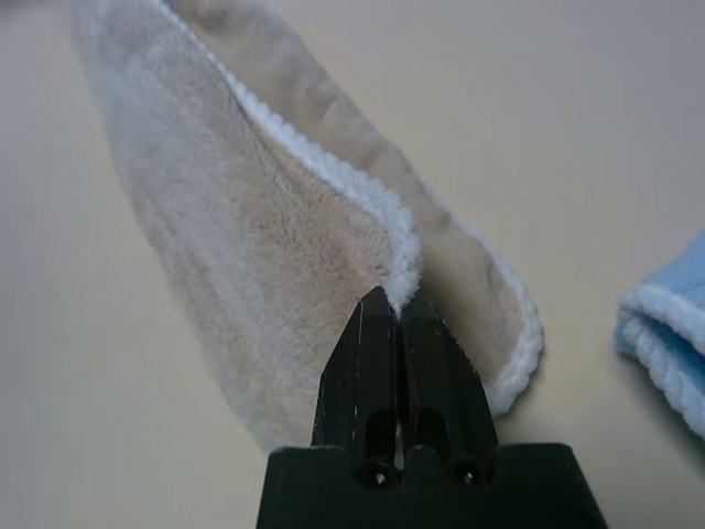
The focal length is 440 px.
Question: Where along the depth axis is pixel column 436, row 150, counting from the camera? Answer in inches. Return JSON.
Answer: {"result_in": 9.0}

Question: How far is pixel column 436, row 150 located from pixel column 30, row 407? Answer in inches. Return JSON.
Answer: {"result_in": 8.8}

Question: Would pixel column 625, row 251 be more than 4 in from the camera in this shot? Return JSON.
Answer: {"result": true}

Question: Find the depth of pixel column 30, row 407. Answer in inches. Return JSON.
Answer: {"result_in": 7.1}

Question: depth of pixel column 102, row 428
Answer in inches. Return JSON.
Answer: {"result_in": 6.8}

